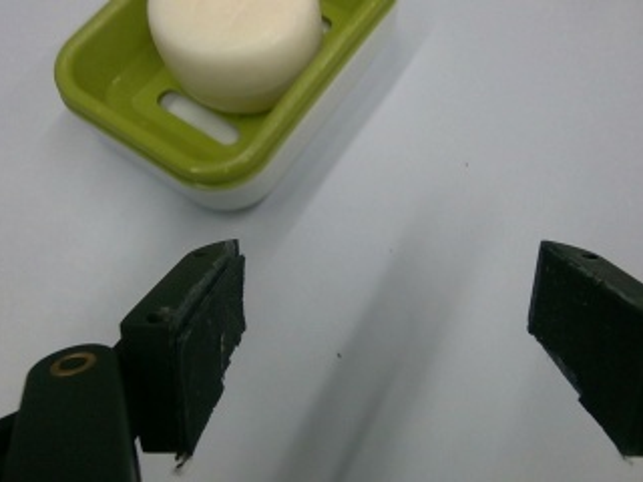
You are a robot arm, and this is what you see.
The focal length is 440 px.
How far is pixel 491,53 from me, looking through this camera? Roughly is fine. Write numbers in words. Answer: eight inches
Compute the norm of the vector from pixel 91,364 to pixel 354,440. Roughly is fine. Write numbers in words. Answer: five inches
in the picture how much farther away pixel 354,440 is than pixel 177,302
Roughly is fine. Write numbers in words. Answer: three inches
